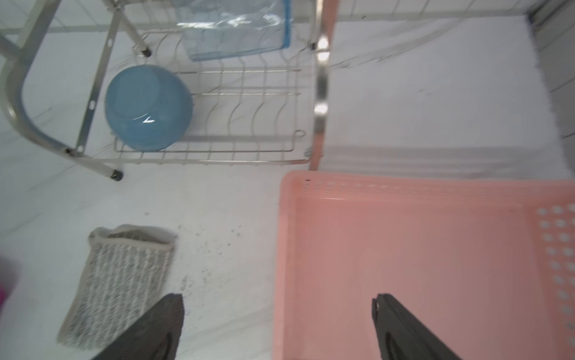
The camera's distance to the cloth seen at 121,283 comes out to 291 millimetres.
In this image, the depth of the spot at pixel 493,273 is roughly 279 millimetres.
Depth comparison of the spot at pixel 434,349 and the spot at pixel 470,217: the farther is the spot at pixel 470,217.
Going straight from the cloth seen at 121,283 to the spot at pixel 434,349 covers 370 millimetres.
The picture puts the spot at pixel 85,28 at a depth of 434 millimetres.
